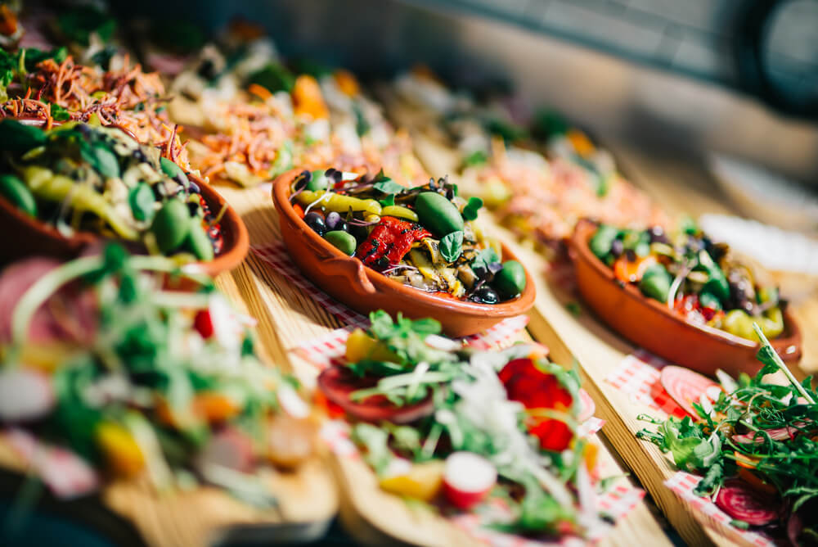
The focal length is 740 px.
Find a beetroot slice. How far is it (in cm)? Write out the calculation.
Pixel: (369, 405)
Edge pixels: (318, 381), (428, 415)
Apparent size = sqrt((428 - 318)^2 + (415 - 381)^2) = 115 px
Real size: about 5.4 cm
Depth = focal length * real size / apparent size = 740 * 5.4 / 115 = 34.7 cm
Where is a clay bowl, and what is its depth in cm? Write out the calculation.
Pixel: (378, 284)
Edge pixels: (282, 235), (520, 314)
Apparent size = sqrt((520 - 282)^2 + (314 - 235)^2) = 251 px
Real size: about 13.5 cm
Depth = focal length * real size / apparent size = 740 * 13.5 / 251 = 39.8 cm
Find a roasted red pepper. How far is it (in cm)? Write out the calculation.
Pixel: (539, 398)
Edge pixels: (514, 359), (567, 447)
Apparent size = sqrt((567 - 514)^2 + (447 - 359)^2) = 103 px
Real size: about 4.9 cm
Depth = focal length * real size / apparent size = 740 * 4.9 / 103 = 35.2 cm
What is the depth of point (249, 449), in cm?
28.9
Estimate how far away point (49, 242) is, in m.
0.310
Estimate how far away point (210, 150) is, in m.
0.514
